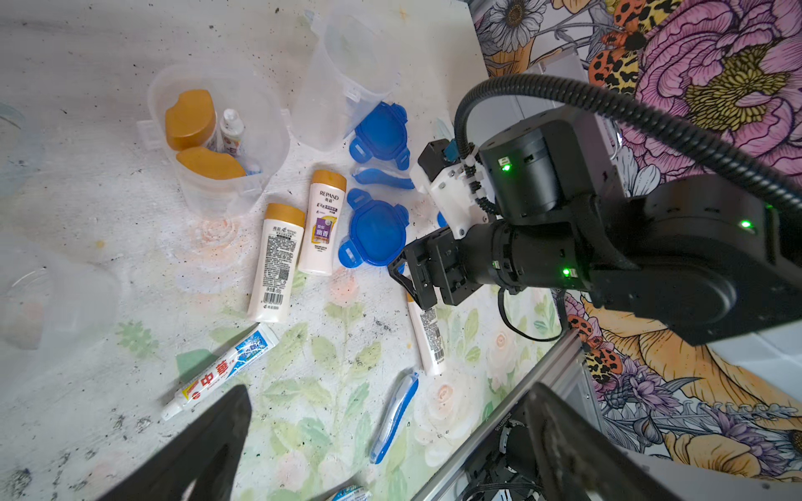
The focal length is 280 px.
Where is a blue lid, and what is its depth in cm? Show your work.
Pixel: (374, 244)
Endpoints: (369, 263), (379, 201)
Size in pixels = √((379 − 369)² + (263 − 201)²) = 63 px
Physical size ≈ 8.3 cm
Depth = focal length × physical size / size in pixels = 280 × 8.3 / 63 = 36.9 cm
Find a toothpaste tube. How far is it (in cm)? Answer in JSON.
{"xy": [260, 340], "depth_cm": 29.2}
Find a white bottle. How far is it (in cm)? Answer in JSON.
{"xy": [282, 228], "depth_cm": 30.6}
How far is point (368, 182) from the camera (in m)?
0.399
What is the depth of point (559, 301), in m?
0.654
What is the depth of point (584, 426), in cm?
7.3
